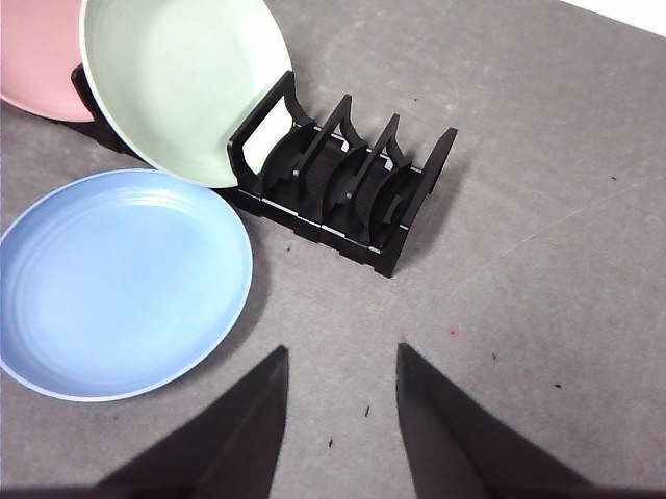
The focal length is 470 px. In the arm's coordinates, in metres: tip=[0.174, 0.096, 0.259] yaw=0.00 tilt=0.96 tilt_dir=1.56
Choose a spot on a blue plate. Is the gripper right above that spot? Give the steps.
Blue plate: at (128, 264)
Where the gripper would land: (331, 487)
Error right in the picture ~ -0.171 m
Error up in the picture ~ 0.161 m
Picture right, in the arm's axes = (cos(yaw), sin(yaw)) = (cos(0.00), sin(0.00)) = (1.000, 0.000)
Picture up, in the arm's axes = (-sin(yaw), cos(yaw)) = (0.000, 1.000)
Move = error right * picture right + error up * picture up = -0.171 * (1.000, 0.000) + 0.161 * (0.000, 1.000) = (-0.171, 0.161) m
New position = tip + move = (0.174, 0.096) + (-0.171, 0.161) = (0.003, 0.257) m
Length of the move = sqrt((-0.171)**2 + 0.161**2) = 0.235 m
Lined up (within 0.02 m)? 0.235 >= 0.02, so no
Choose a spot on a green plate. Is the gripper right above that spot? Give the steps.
Green plate: at (179, 70)
Where the gripper would land: (331, 487)
Error right in the picture ~ -0.138 m
Error up in the picture ~ 0.308 m
Picture right, in the arm's axes = (cos(yaw), sin(yaw)) = (cos(0.00), sin(0.00)) = (1.000, 0.000)
Picture up, in the arm's axes = (-sin(yaw), cos(yaw)) = (0.000, 1.000)
Move = error right * picture right + error up * picture up = -0.138 * (1.000, 0.000) + 0.308 * (0.000, 1.000) = (-0.138, 0.308) m
New position = tip + move = (0.174, 0.096) + (-0.138, 0.308) = (0.036, 0.404) m
Length of the move = sqrt((-0.138)**2 + 0.308**2) = 0.338 m
Lined up (within 0.02 m)? 0.338 >= 0.02, so no
